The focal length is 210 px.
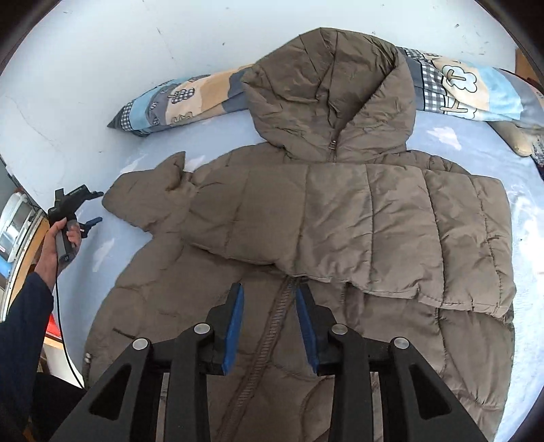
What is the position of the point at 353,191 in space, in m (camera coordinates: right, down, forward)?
(0.091, -0.045, 0.208)

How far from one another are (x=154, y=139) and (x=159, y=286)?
79.0cm

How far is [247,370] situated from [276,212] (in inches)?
6.10

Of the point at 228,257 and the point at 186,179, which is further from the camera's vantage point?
the point at 186,179

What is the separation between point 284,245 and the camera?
194 millimetres

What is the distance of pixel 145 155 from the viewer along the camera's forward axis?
65.5cm

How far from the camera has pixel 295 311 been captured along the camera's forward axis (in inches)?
6.81

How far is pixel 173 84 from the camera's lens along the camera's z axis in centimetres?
67.7

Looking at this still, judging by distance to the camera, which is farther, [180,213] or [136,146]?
[136,146]

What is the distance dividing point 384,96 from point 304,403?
382mm

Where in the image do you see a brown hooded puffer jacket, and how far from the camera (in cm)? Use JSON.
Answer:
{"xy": [306, 218], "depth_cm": 20.4}

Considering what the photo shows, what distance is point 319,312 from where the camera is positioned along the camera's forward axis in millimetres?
89

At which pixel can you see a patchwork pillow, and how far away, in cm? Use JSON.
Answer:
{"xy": [184, 99], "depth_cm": 59.9}

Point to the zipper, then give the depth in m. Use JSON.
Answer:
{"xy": [272, 326], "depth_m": 0.170}

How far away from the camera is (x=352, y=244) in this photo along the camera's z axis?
0.576 ft

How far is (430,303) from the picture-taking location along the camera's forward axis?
0.129m

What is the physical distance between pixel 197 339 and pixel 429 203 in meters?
0.233

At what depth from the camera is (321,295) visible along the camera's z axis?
175 millimetres

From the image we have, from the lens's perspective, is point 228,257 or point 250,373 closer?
point 250,373

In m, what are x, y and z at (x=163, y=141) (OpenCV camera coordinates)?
(-0.402, -0.353, 0.671)
